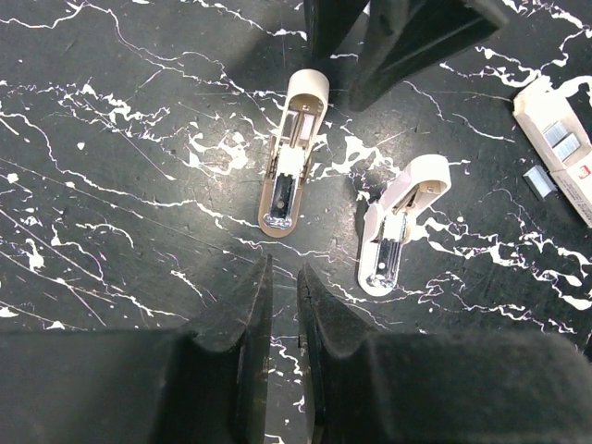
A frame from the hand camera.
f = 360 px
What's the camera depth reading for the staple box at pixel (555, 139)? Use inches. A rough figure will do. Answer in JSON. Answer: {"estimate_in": 11}
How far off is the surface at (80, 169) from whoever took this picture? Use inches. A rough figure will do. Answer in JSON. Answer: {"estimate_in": 9}
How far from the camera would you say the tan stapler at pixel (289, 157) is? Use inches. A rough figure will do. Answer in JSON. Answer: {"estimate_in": 9}
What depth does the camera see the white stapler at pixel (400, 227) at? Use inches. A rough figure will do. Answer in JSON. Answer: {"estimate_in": 10}
